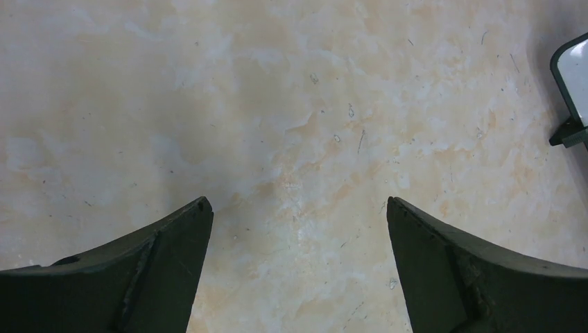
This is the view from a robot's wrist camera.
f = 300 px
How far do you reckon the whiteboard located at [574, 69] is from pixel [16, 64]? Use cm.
47.0 cm
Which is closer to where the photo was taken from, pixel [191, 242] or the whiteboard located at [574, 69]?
Pixel [191, 242]
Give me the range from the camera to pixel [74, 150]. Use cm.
15.8 cm
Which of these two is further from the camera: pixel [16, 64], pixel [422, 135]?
Pixel [422, 135]
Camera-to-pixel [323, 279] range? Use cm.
22.1 cm
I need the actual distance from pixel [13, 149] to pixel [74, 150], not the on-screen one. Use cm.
2.5 cm
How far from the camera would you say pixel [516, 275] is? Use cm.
6.2 cm
